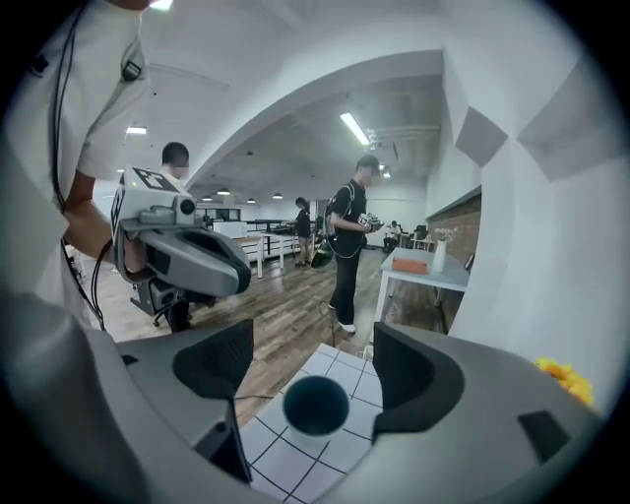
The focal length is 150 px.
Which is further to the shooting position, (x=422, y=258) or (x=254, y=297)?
(x=254, y=297)

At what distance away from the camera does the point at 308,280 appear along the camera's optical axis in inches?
107.76

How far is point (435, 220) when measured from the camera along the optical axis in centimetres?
316.2

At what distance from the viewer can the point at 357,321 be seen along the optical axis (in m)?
1.655

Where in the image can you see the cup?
[315,405]

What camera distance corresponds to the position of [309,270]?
10.644 feet

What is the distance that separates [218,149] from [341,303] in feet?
9.099

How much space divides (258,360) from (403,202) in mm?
6493

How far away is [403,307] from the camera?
6.221 ft

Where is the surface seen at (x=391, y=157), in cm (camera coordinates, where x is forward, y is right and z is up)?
(356.1, 225.8, 267.1)

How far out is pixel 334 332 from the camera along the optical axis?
1457 millimetres

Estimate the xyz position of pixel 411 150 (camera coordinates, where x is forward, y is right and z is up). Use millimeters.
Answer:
(3155, 2721, 2736)

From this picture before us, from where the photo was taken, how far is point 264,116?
3.952 ft

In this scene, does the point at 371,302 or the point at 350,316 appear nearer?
the point at 350,316

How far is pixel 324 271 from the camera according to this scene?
322.9cm

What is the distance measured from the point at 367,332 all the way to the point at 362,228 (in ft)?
3.728

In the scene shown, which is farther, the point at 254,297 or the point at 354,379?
the point at 254,297

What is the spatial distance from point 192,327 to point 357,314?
194.6 cm
